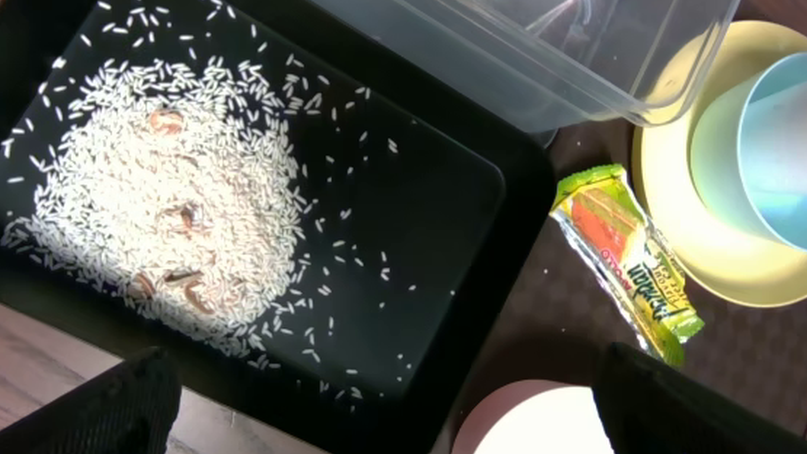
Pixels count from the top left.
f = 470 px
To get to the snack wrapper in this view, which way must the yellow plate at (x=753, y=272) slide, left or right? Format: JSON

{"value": "left"}

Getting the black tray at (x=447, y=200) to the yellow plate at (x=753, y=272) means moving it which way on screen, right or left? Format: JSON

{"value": "right"}

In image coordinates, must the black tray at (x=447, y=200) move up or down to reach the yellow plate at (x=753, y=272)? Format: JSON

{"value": "down"}

